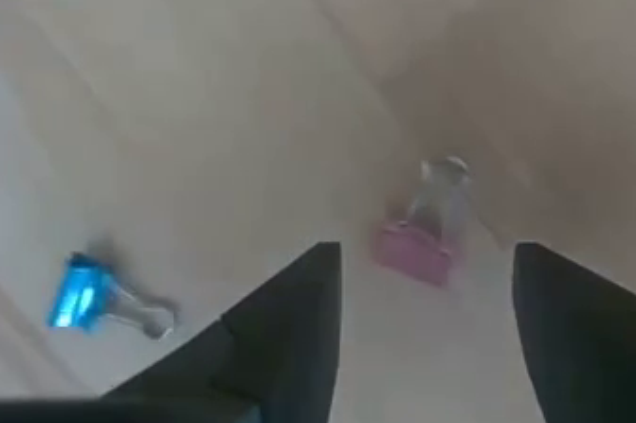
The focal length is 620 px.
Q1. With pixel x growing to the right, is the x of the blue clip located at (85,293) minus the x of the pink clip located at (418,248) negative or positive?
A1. negative

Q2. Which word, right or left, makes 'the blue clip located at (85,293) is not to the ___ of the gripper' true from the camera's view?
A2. right

